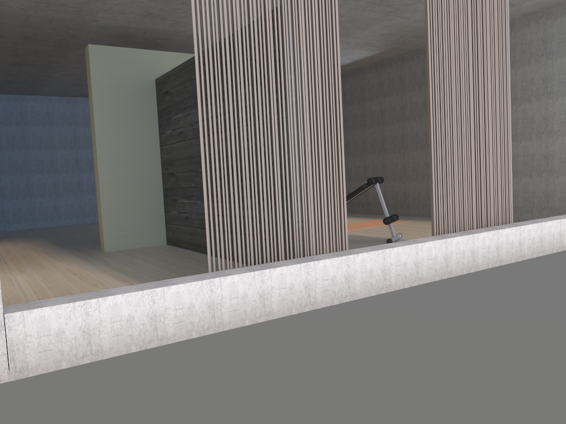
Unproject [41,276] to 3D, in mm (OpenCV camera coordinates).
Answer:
(-2261, 604, 4612)

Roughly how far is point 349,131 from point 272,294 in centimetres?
716

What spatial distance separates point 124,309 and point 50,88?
8.51 m

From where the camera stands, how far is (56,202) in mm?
10589

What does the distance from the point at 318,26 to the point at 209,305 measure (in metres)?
2.05

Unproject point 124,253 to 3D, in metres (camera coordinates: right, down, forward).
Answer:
(-1.89, 0.49, 5.89)

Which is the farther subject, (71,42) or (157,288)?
(71,42)

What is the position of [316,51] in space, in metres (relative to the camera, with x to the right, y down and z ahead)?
(0.23, -1.11, 3.41)

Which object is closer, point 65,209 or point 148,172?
point 148,172

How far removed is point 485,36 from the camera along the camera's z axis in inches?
172

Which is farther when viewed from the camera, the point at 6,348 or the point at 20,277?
the point at 20,277

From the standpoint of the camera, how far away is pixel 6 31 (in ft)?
19.8

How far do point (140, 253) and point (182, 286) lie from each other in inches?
131

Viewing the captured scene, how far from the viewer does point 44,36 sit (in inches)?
249

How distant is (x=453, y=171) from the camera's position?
421 centimetres

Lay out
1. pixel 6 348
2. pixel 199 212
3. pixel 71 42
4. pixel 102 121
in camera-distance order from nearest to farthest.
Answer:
pixel 6 348 → pixel 199 212 → pixel 102 121 → pixel 71 42

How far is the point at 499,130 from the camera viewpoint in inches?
178

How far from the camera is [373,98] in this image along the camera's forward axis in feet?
29.8

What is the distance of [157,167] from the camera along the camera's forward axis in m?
6.40

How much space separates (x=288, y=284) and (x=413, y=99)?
20.1 ft

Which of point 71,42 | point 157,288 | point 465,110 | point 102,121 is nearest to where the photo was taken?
point 157,288

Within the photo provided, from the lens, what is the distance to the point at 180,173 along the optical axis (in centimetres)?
587

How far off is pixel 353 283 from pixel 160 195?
3789mm
